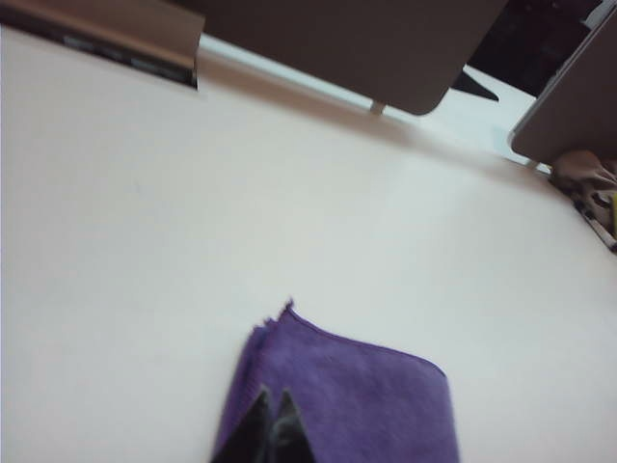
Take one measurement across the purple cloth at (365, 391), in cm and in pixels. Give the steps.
Actual size ~ 14.8 cm
Endpoints: (236, 372), (450, 405)
Size in the image = sqrt((450 - 236)**2 + (405 - 372)**2) = 217 px
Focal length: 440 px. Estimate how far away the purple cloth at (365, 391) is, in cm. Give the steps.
Depth = focal length * actual size / size in the image = 440 * 14.8 / 217 = 30.0 cm
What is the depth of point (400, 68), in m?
0.701
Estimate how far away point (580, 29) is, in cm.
272.3
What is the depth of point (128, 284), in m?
0.290
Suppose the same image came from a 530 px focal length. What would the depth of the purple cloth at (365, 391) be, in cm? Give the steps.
Depth = focal length * actual size / size in the image = 530 * 14.8 / 217 = 36.1 cm
